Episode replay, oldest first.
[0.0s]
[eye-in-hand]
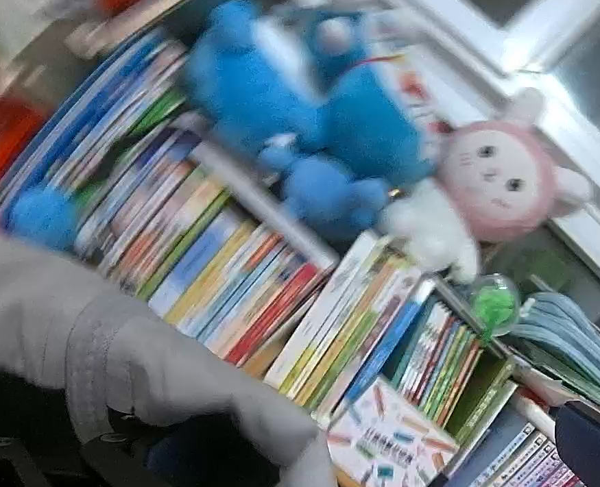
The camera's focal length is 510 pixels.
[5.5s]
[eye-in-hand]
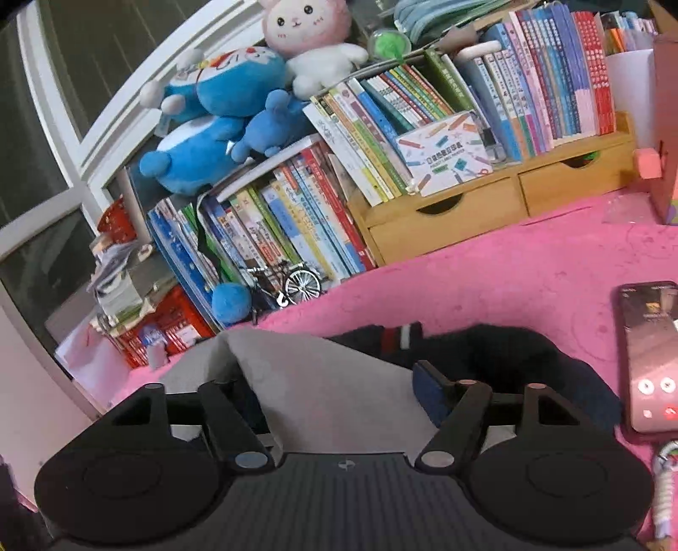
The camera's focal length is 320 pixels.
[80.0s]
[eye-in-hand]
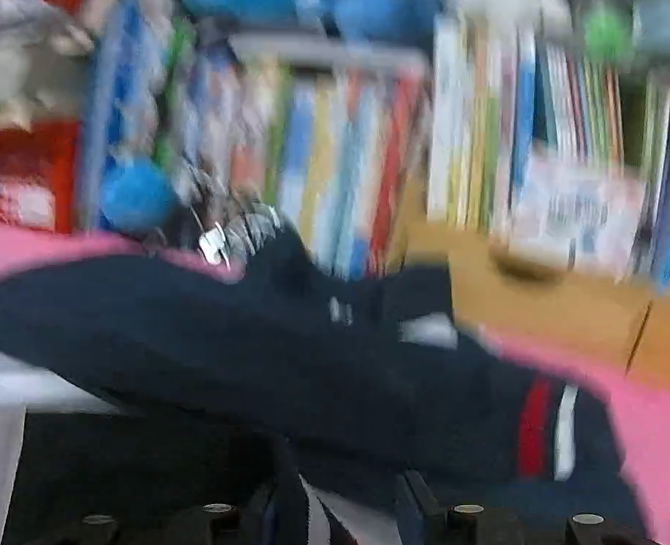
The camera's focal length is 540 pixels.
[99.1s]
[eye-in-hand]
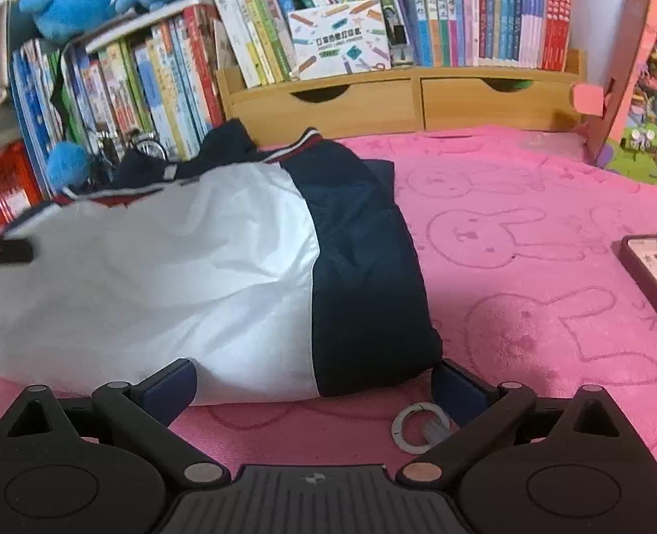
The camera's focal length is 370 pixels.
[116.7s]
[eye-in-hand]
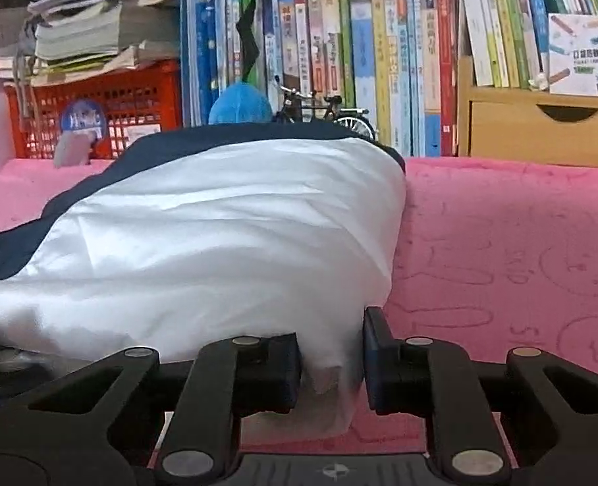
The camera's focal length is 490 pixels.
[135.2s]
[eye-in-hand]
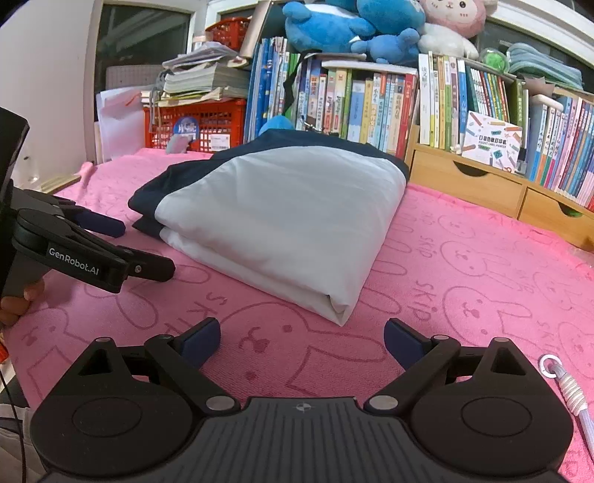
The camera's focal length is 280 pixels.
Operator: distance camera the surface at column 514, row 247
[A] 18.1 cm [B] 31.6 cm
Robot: B
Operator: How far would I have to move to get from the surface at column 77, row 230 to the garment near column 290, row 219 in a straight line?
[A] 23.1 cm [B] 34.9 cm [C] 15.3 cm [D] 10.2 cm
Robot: C
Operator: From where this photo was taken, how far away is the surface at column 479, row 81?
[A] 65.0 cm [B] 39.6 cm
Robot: B
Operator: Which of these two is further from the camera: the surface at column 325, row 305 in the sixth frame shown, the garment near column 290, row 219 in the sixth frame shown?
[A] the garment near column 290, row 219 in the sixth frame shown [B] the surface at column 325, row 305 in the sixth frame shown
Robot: A
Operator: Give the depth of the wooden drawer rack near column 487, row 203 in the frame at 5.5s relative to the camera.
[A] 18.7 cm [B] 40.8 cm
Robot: B
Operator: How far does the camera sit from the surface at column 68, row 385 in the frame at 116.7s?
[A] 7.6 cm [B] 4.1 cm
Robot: A
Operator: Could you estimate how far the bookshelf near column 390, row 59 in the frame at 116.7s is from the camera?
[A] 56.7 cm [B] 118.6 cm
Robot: A
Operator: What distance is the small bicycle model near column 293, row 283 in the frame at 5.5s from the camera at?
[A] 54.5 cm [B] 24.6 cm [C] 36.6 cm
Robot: A
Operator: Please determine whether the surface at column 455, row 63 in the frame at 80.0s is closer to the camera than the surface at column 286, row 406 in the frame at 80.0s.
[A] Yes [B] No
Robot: B
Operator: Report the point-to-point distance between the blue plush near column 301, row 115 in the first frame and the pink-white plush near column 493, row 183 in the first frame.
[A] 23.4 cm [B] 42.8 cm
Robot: A
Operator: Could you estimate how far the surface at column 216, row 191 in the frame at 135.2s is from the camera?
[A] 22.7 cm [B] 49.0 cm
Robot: A
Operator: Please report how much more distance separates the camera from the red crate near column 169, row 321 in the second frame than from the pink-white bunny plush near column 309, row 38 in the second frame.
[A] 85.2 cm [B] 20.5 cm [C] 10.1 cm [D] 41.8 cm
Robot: B
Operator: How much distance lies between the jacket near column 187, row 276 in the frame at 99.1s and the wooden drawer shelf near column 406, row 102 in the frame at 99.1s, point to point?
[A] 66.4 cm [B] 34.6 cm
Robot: B
